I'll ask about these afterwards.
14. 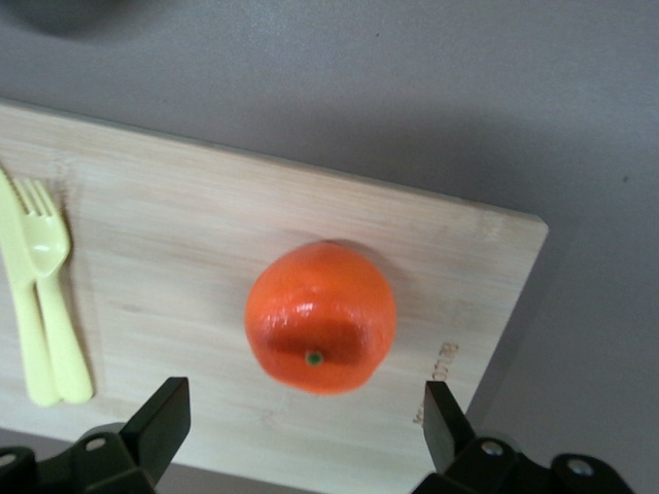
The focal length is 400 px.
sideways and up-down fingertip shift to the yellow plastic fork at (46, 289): 160 mm to the left / 33 mm up
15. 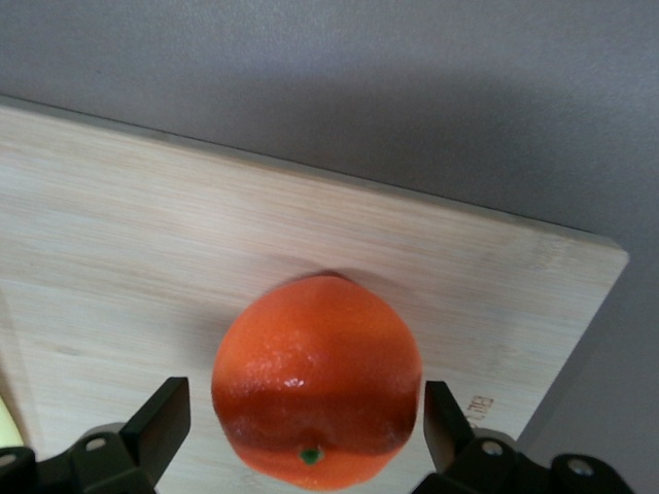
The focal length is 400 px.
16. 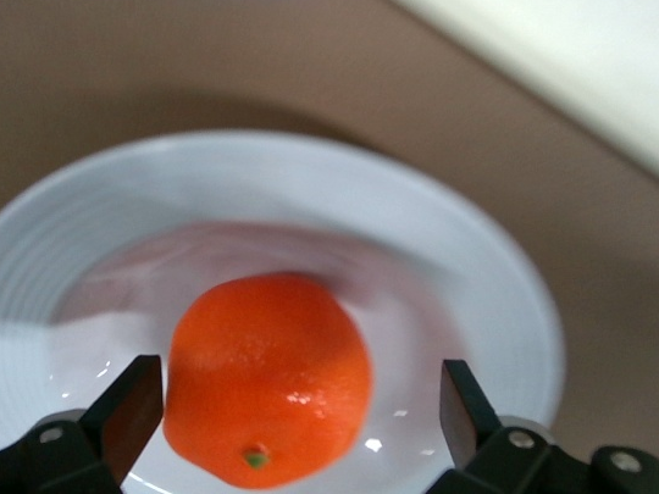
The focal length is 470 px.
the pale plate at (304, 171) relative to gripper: 2 mm to the right / 74 mm up / 14 mm back
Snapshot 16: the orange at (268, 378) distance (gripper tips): 29 mm
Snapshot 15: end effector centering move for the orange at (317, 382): 6 mm to the right / 26 mm up
